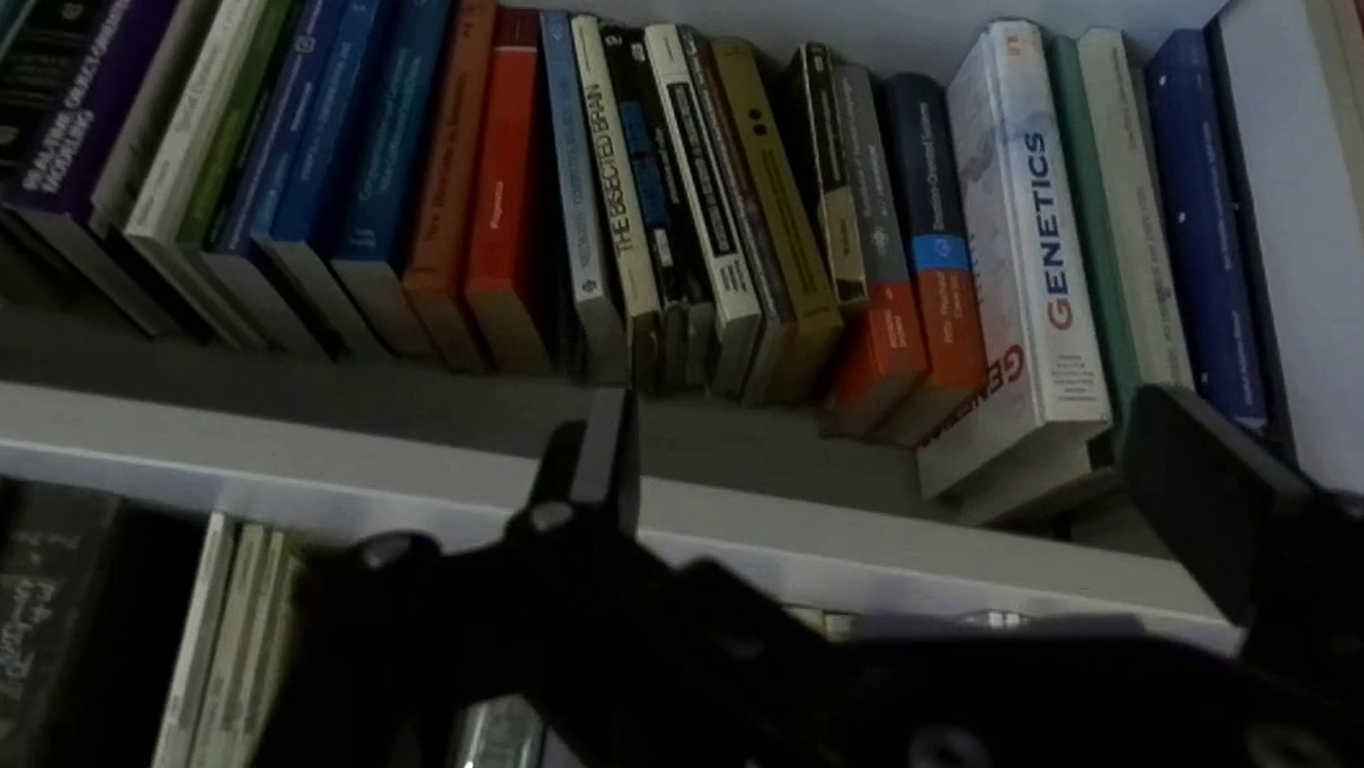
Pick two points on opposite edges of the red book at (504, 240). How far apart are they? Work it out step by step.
Physical span ~ 25.0 cm
Edge pixels: (497, 17), (509, 370)
Span in pixels = sqrt((509 - 497)**2 + (370 - 17)**2) = 353 px
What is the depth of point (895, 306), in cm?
57.5
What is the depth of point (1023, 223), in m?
0.539
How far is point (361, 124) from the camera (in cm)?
56.9
